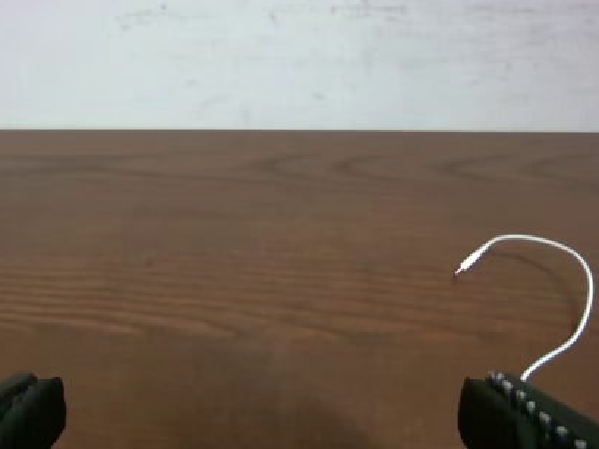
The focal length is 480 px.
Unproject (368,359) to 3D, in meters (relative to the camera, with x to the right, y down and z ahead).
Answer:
(0.043, 0.085, 0.302)

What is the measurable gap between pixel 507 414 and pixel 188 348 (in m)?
0.247

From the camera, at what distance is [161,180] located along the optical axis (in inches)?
19.47

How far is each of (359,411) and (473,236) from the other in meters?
0.212

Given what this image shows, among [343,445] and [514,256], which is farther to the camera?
[514,256]

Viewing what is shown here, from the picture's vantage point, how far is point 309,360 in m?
0.300

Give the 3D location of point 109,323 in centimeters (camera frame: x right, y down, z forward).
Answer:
(-13.2, 6.9, 32.0)

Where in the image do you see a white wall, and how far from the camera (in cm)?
[380, 43], 55.3 cm

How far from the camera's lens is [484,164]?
21.11 inches

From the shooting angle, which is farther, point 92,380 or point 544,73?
point 544,73

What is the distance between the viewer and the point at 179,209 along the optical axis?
447 millimetres

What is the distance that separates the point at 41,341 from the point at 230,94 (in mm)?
376

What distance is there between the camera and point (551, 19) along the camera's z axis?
543 mm

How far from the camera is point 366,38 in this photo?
55.0cm

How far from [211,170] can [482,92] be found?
1.101ft

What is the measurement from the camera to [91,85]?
1.887ft

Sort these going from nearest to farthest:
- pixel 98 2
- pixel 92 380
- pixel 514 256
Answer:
pixel 92 380 → pixel 514 256 → pixel 98 2

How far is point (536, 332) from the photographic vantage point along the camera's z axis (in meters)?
0.326
